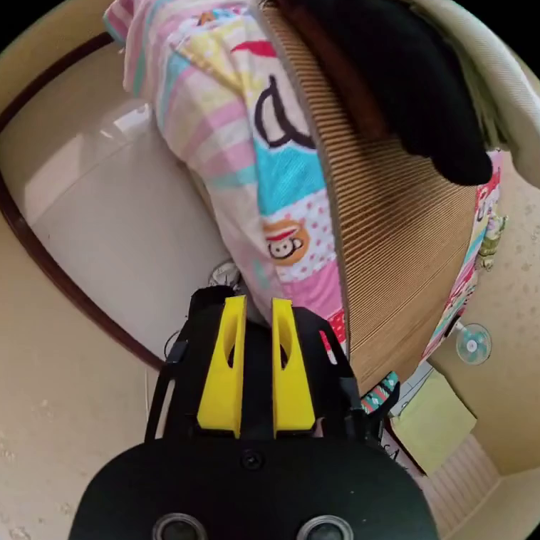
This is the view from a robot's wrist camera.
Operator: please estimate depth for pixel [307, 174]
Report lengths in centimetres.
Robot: That's 20 cm.
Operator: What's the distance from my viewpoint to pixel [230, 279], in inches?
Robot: It's 32 in away.
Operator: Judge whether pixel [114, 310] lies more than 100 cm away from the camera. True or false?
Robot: False.
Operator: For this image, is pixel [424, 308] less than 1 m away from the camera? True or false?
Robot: True.
